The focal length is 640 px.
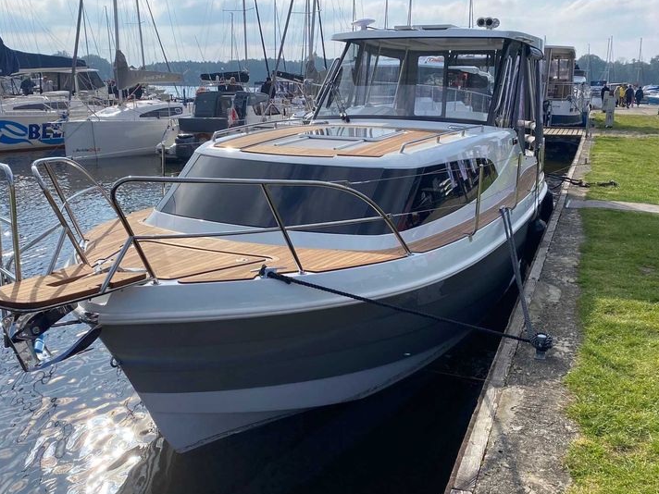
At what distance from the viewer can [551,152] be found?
21454 millimetres

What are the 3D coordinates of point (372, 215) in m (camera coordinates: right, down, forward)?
(0.36, -0.26, 5.31)

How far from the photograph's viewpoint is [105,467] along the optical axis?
5.32m

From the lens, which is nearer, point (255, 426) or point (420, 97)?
point (255, 426)

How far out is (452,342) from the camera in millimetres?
6137

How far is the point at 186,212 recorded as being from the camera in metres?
5.67

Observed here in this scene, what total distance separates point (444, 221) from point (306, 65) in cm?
2405

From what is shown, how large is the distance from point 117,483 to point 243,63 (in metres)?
34.8

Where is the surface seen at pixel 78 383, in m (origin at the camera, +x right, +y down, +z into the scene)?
(-2.65, 1.44, 6.62)

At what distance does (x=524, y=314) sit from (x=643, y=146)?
15.5 m

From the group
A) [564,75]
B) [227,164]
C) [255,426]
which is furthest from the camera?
[564,75]

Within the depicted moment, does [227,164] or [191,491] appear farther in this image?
[227,164]

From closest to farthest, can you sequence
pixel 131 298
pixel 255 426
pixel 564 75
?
pixel 131 298 < pixel 255 426 < pixel 564 75

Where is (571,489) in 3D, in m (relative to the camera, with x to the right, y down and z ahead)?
(1.35, 1.35, 3.55)

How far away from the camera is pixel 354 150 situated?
19.0ft

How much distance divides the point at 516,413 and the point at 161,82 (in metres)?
25.0

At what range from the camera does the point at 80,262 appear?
183 inches

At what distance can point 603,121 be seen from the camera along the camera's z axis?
90.5 ft

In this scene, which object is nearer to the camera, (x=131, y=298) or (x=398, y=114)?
(x=131, y=298)

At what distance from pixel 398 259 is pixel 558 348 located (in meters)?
1.62

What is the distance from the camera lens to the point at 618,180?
13.0 meters

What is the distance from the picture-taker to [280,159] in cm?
568

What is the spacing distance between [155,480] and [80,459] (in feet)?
2.55
